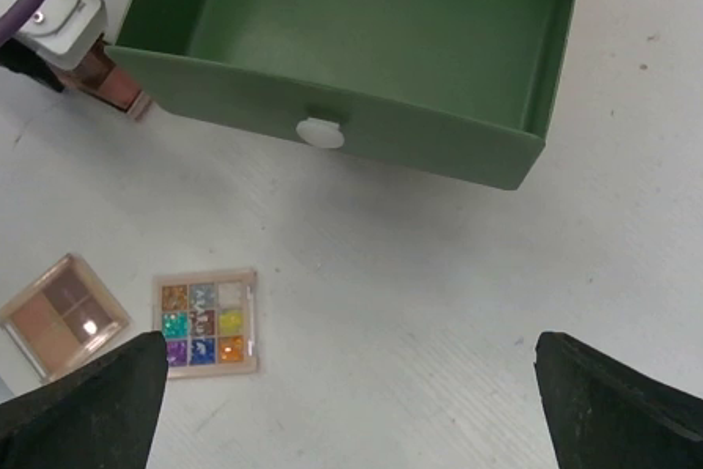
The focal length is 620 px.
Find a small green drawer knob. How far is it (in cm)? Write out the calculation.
Position in the image: (321, 132)
Edges: (296, 128), (344, 138)
Apparent span = √((344 - 296)² + (138 - 128)²) = 49 px
Actual span ≈ 2.1 cm
Distance = focal length · actual span / apparent span = 620 · 2.1 / 49 = 26.6 cm
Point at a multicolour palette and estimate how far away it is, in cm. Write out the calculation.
Position in the image: (202, 310)
Edges: (202, 274), (209, 374)
Apparent span = √((209 - 202)² + (374 - 274)²) = 100 px
Actual span ≈ 6.9 cm
Distance = focal length · actual span / apparent span = 620 · 6.9 / 100 = 42.8 cm
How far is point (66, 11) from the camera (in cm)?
31.6
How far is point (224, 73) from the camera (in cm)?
24.8
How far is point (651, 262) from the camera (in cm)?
41.9
